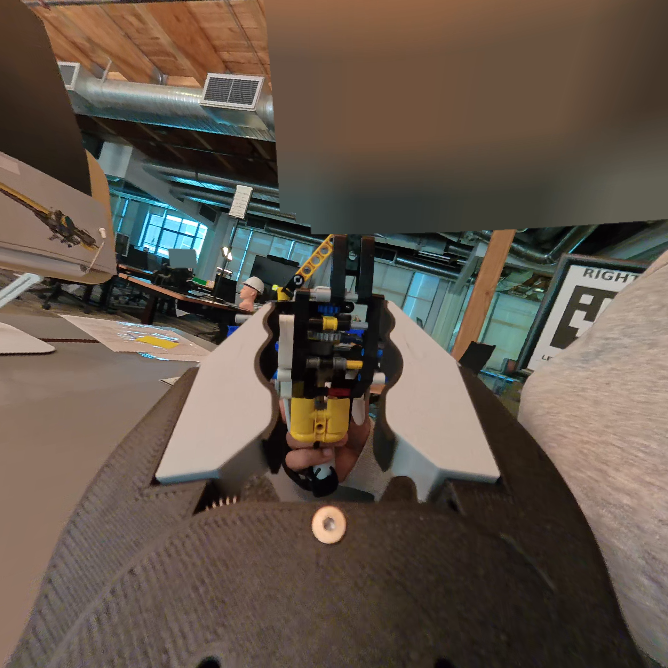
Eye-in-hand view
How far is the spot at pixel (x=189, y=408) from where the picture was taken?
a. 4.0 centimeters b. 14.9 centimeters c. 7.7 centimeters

c

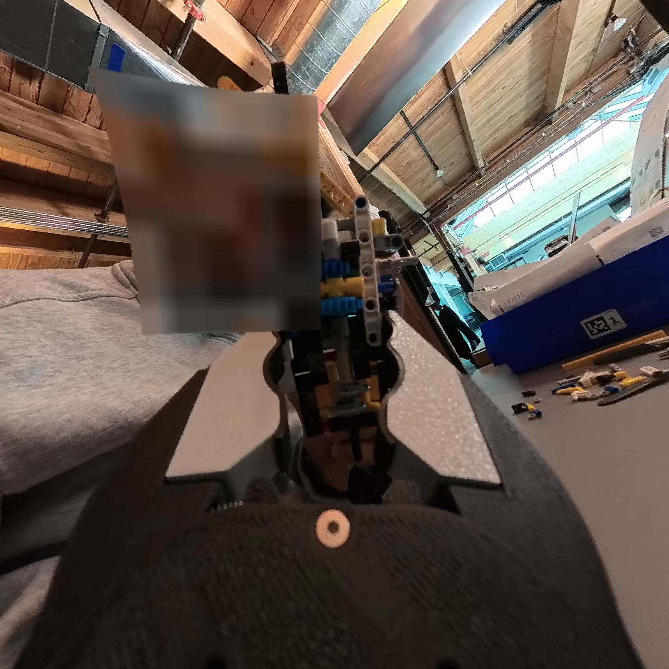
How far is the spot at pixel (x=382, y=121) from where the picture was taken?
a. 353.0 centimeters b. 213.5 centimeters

b

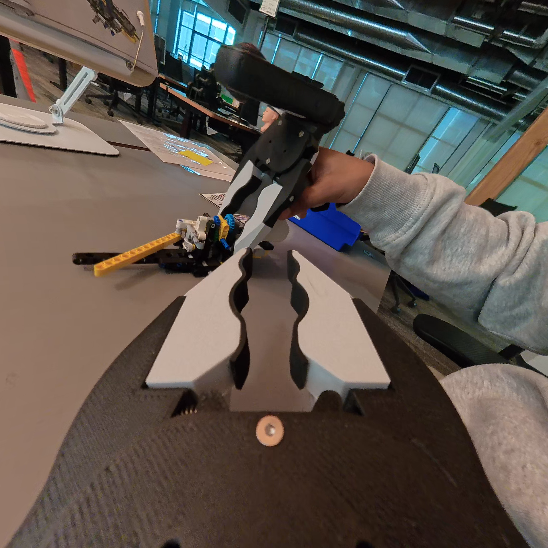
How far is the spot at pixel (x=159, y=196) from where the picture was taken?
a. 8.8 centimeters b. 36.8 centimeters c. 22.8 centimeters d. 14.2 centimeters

b

